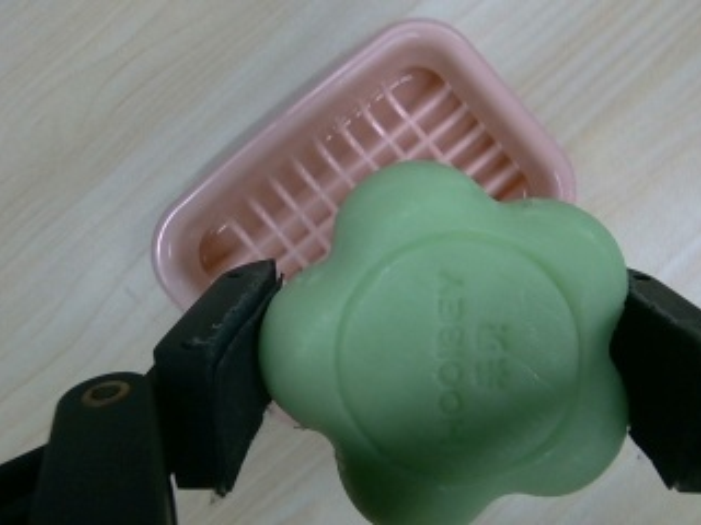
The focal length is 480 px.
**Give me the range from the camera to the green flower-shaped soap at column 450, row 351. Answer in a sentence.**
From where the picture was taken, the green flower-shaped soap at column 450, row 351 is about 0.071 meters away.

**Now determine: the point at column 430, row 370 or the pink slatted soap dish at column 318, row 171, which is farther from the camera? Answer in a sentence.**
In terms of distance to the camera, between the point at column 430, row 370 and the pink slatted soap dish at column 318, row 171 the larger belongs to the pink slatted soap dish at column 318, row 171.

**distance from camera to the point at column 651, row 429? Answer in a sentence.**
From where the picture was taken, the point at column 651, row 429 is about 0.073 meters away.

